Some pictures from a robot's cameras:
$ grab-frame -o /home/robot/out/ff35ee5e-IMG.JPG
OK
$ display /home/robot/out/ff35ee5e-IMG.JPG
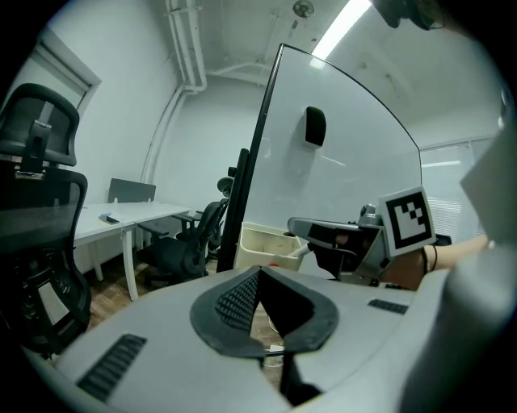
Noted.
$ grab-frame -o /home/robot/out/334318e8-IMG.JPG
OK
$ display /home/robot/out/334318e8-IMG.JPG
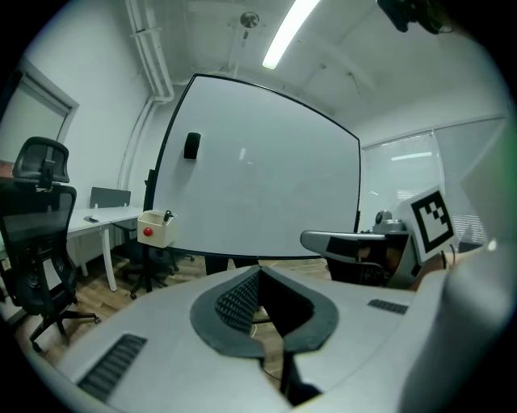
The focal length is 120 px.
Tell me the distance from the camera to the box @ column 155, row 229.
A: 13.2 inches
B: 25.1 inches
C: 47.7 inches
A
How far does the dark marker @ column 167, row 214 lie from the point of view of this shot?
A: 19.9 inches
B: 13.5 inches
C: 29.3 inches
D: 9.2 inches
B
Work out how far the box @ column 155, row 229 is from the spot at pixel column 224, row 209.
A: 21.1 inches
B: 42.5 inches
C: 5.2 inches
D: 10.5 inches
D
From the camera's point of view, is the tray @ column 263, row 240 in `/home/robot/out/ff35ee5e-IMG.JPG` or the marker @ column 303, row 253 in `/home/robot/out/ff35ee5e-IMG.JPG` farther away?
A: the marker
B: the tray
B
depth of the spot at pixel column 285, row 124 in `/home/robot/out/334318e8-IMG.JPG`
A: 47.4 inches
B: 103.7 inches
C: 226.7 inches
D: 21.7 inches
D
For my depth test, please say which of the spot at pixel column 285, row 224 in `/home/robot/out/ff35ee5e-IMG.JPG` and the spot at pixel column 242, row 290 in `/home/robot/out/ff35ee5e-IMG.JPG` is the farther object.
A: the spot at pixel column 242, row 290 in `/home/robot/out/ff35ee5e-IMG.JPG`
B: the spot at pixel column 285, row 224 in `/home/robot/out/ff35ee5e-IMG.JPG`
B
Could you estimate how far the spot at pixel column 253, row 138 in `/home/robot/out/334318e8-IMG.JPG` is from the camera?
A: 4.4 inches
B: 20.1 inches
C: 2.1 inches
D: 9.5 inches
B
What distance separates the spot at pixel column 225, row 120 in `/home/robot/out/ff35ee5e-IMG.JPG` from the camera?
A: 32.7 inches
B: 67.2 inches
B
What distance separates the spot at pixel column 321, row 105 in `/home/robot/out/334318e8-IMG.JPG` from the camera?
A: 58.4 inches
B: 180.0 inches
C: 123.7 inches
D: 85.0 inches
D
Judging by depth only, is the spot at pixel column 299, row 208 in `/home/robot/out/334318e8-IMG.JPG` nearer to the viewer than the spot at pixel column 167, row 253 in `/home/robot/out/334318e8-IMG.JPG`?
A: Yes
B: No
A
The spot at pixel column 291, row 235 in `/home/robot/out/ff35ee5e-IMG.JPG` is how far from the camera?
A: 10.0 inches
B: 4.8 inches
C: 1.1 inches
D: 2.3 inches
A
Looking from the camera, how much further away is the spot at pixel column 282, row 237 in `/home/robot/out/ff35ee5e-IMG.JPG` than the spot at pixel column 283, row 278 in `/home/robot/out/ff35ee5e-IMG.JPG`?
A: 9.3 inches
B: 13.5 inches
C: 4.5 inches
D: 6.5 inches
D
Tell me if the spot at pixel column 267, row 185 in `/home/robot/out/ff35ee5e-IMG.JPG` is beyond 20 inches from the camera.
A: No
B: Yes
A
